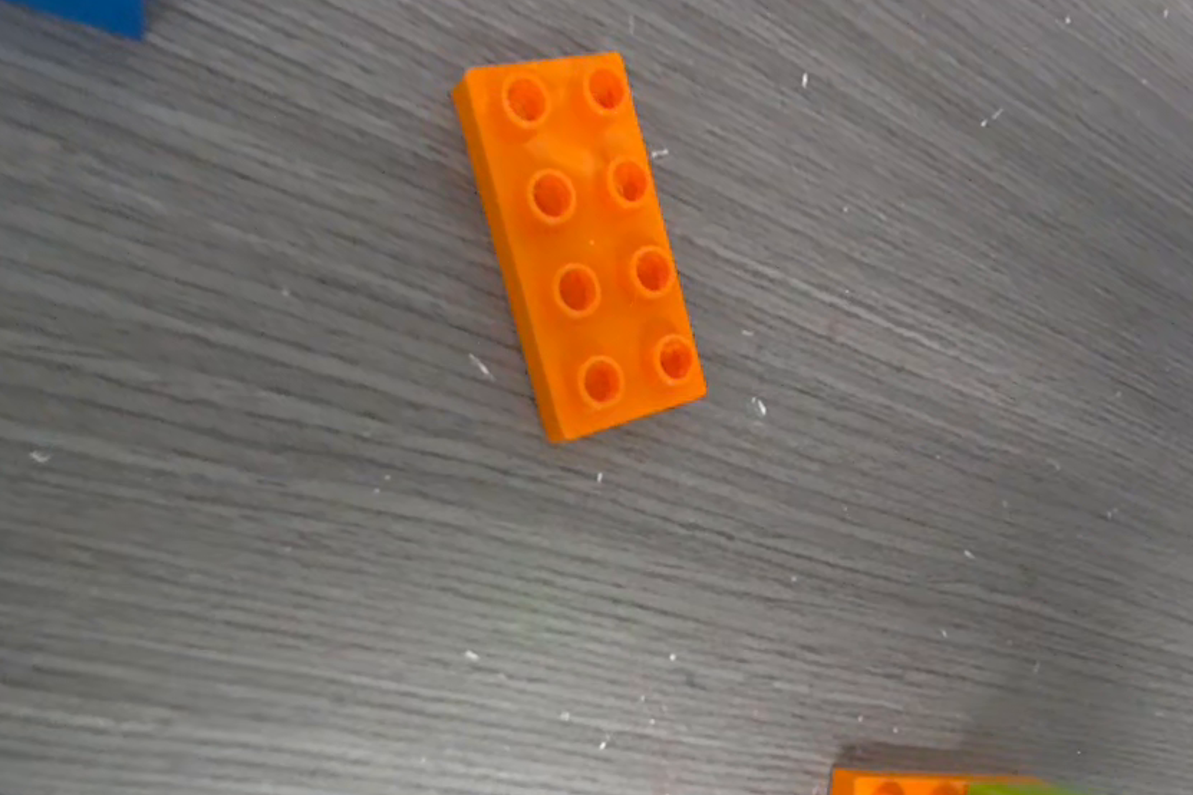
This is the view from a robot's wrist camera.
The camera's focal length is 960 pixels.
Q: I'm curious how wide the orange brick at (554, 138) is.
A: 3.2 cm
